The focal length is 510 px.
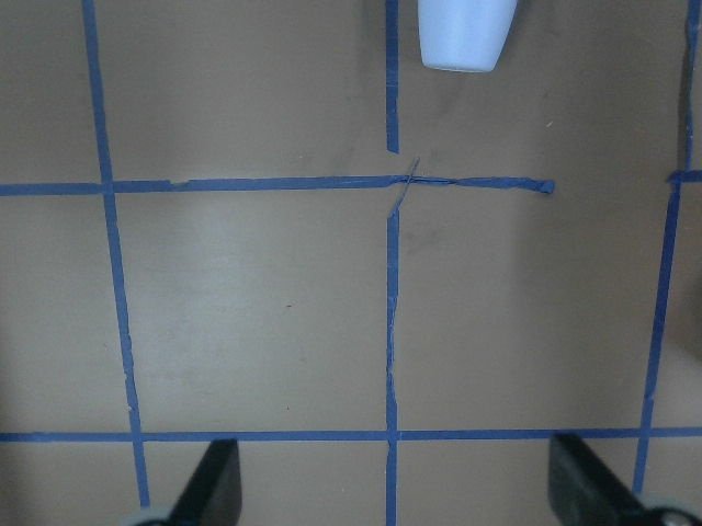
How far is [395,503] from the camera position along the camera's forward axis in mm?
497

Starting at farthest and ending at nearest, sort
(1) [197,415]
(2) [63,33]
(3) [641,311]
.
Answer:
(1) [197,415]
(3) [641,311]
(2) [63,33]

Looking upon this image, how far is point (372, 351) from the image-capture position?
46.4 centimetres

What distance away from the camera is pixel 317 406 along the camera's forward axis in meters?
0.476

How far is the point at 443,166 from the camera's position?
0.429 meters

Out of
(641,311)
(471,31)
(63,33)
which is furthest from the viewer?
(641,311)

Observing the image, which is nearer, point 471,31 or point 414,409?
point 471,31

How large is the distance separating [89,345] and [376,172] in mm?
306

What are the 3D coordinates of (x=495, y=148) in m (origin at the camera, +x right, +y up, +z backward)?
(0.119, 0.097, -0.425)

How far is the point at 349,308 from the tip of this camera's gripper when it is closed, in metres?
0.297

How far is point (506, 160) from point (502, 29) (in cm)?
10.7

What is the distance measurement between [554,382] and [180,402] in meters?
0.348

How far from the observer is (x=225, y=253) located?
44.8 cm

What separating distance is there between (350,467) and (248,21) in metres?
0.407

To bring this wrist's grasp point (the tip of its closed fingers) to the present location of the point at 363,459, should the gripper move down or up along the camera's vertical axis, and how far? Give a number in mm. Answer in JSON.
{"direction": "down", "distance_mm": 129}

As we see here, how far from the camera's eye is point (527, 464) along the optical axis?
485 mm

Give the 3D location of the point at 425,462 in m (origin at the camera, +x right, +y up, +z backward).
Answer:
(0.069, -0.190, -0.487)

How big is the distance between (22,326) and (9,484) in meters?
0.170

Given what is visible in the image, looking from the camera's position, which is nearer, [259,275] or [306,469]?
[259,275]

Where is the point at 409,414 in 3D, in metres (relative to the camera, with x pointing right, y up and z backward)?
(0.054, -0.140, -0.476)

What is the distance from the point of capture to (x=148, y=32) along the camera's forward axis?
41.1cm

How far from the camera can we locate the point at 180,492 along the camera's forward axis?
0.500 m

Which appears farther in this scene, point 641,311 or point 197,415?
point 197,415

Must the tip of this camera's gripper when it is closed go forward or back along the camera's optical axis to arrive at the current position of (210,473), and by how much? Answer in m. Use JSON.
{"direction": "back", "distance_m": 0.036}

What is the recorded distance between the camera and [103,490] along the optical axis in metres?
0.501

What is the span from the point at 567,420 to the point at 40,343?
0.495 metres

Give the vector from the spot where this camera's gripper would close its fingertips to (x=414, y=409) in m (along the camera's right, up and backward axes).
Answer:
(0.045, -0.077, -0.315)
